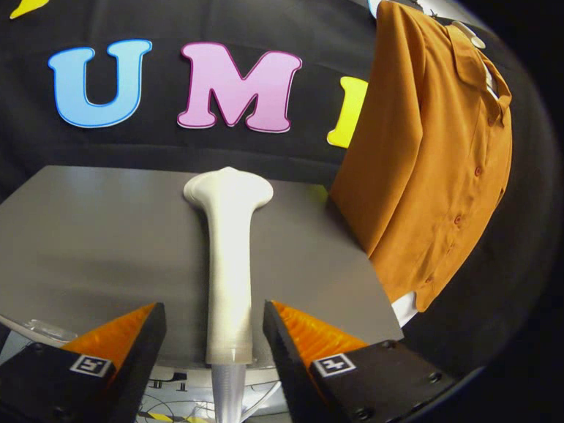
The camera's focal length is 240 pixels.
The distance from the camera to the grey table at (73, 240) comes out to 19.3 centimeters.
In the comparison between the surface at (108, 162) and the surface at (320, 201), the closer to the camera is the surface at (320, 201).
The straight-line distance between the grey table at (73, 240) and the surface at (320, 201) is 35.8 centimeters.
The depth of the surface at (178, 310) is 17.7 centimeters.
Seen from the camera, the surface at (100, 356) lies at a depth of 5.9 centimeters.
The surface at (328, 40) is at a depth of 60.0 centimeters.
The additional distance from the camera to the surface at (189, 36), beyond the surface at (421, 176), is 20.7 centimeters.
